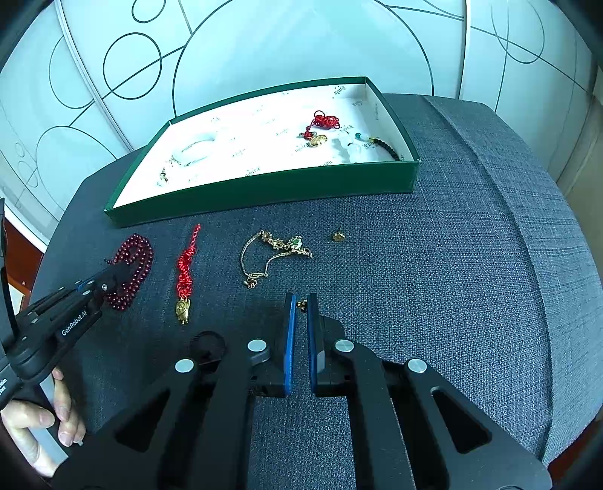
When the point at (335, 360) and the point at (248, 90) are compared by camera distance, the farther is the point at (248, 90).
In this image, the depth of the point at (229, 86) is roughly 0.32 metres.
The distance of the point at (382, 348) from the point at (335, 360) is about 0.06 metres.
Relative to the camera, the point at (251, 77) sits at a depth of 0.31 metres.
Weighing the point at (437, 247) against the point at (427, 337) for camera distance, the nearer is the point at (427, 337).
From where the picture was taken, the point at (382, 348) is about 0.12 metres away.
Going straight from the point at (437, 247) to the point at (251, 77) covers 0.38 metres.
